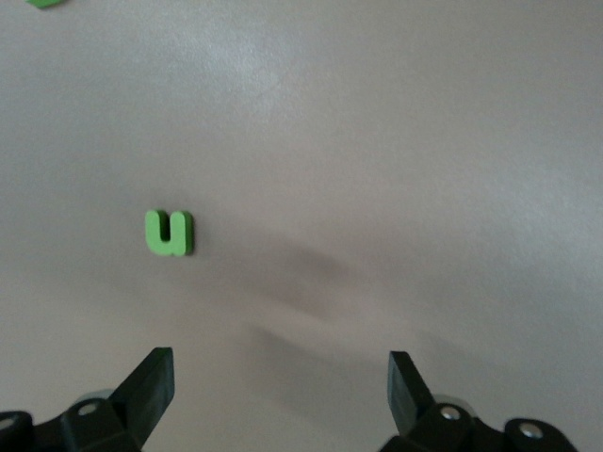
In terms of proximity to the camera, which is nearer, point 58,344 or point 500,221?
point 500,221

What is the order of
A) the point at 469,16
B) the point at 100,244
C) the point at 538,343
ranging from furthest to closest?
1. the point at 100,244
2. the point at 538,343
3. the point at 469,16

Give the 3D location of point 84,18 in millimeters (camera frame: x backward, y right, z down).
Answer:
(-186, -113, -109)

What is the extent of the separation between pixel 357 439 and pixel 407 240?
0.12m

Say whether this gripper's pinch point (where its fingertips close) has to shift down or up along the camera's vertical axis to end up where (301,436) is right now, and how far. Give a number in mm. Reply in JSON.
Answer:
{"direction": "down", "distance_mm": 61}

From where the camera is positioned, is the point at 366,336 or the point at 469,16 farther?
the point at 366,336

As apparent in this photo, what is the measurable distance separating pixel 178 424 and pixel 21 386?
107 mm

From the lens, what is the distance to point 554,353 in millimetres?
189

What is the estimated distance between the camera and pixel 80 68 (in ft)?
0.63

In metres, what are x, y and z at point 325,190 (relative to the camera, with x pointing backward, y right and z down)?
(-0.188, 0.011, -0.020)

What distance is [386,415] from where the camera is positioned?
0.680 feet

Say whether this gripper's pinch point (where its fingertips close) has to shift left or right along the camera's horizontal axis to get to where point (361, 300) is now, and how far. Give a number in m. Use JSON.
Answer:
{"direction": "right", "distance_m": 0.041}

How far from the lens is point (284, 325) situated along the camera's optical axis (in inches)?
8.05

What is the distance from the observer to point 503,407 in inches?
7.79

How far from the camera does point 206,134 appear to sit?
190 mm

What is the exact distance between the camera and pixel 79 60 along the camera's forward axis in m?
0.19

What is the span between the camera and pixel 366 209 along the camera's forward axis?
18.7 centimetres

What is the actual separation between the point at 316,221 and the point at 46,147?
156mm

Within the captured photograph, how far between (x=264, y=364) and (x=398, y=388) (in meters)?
0.10

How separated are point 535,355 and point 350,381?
0.10 metres

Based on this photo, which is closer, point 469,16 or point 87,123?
point 469,16

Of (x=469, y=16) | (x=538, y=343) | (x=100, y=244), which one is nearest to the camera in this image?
(x=469, y=16)

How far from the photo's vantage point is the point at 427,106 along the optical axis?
17.4cm

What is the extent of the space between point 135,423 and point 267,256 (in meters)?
0.10

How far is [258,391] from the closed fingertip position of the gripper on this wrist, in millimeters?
62

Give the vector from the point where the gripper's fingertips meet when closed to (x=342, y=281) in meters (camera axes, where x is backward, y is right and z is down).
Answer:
(-0.031, 0.031, -0.035)

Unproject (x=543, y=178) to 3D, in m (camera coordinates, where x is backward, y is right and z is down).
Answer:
(-0.173, 0.114, -0.025)
